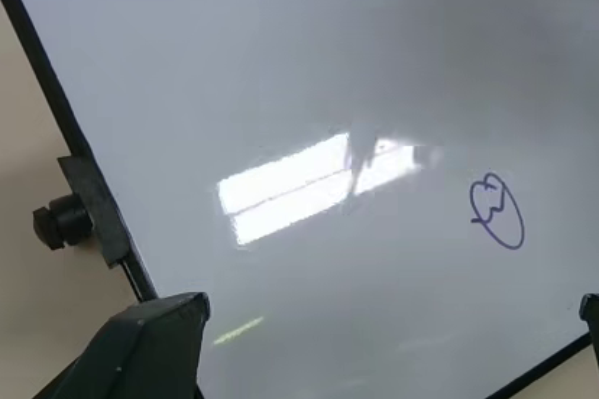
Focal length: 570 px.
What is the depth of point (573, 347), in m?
0.212
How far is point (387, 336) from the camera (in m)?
0.187
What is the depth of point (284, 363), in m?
0.174
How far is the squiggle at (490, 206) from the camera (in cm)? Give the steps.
Actual size ≈ 2.9 cm
Edges: (475, 183), (518, 248)
Size in pixels = √((518 - 475)² + (248 - 183)²) = 78 px
Depth = focal length · actual size / size in pixels = 570 · 2.9 / 78 = 21.2 cm
